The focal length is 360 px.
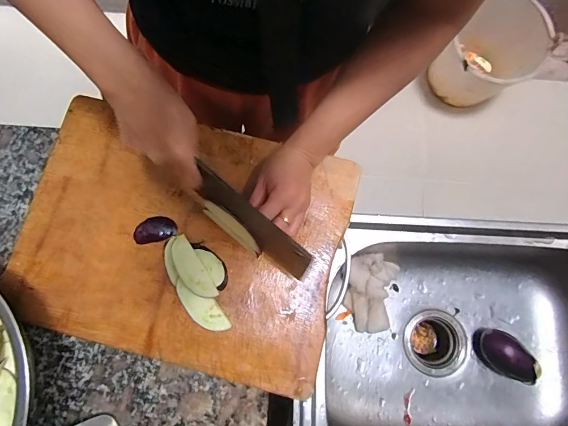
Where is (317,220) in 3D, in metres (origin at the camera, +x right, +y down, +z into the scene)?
(0.040, 0.009, 0.453)

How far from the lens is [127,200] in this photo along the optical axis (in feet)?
1.427

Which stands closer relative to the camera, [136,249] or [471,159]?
[136,249]

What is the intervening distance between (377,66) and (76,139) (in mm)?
373

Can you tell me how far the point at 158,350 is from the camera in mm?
407

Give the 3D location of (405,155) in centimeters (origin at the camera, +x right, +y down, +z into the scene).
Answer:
(43.6, -21.1, 134.6)

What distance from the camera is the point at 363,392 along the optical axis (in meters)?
0.605

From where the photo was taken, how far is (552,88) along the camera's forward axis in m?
1.402

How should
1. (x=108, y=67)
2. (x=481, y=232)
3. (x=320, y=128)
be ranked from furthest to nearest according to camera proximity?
1. (x=481, y=232)
2. (x=320, y=128)
3. (x=108, y=67)

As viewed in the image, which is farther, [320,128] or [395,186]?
[395,186]

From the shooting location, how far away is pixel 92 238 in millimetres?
422

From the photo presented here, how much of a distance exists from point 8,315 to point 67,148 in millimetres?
218

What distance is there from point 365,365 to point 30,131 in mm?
628

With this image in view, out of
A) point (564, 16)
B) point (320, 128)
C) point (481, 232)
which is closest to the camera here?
point (320, 128)

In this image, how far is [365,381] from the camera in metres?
0.612

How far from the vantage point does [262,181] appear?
0.413m

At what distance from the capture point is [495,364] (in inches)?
23.87

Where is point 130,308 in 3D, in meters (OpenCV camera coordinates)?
(-0.184, 0.114, 0.411)

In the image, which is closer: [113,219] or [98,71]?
[98,71]

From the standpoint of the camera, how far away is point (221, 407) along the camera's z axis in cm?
41.8

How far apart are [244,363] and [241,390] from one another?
4.0 cm

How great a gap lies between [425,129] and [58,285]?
1283mm

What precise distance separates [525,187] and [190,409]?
139.3 centimetres
